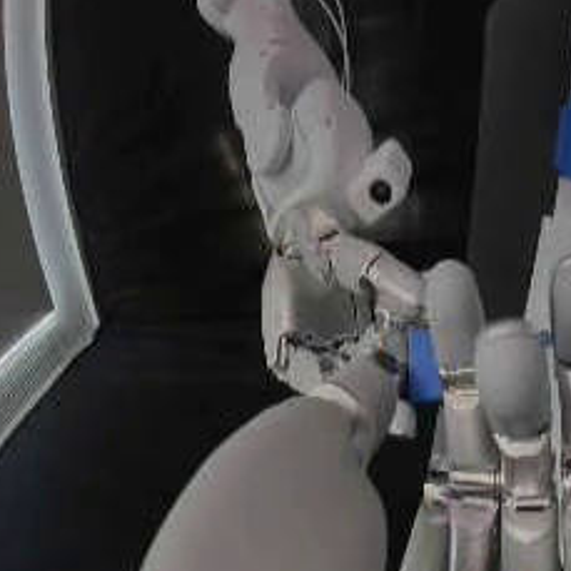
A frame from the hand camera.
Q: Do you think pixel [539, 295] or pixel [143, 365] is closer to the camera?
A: pixel [539, 295]
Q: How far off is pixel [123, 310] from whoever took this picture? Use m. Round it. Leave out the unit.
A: 1.5
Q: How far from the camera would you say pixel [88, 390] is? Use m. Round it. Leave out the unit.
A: 1.3
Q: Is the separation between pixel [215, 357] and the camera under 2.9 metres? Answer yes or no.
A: yes
